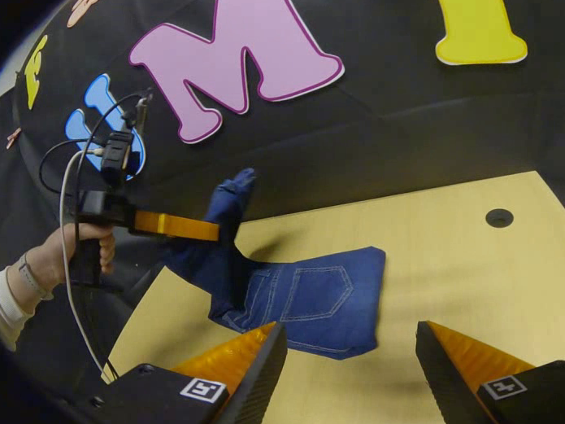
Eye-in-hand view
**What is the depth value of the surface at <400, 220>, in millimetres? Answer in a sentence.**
Along the camera's viewing axis, the surface at <400, 220> is 495 millimetres out.

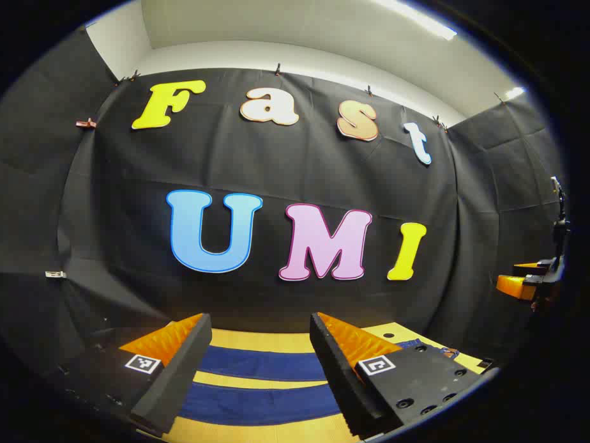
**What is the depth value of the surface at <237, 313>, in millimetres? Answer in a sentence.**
Along the camera's viewing axis, the surface at <237, 313> is 702 millimetres out.

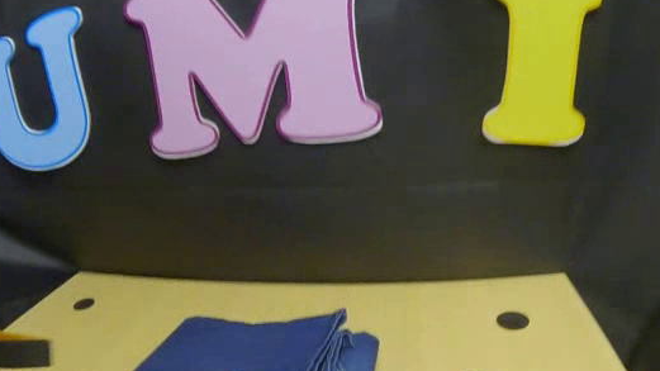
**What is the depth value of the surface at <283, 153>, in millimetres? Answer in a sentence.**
Along the camera's viewing axis, the surface at <283, 153> is 634 millimetres out.

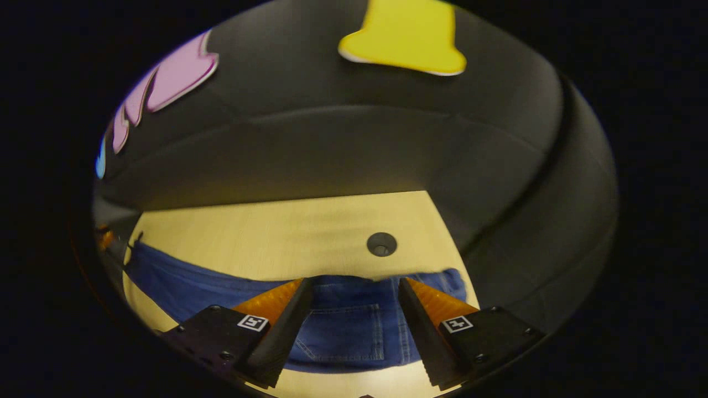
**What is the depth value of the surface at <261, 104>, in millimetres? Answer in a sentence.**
Along the camera's viewing axis, the surface at <261, 104> is 176 millimetres out.

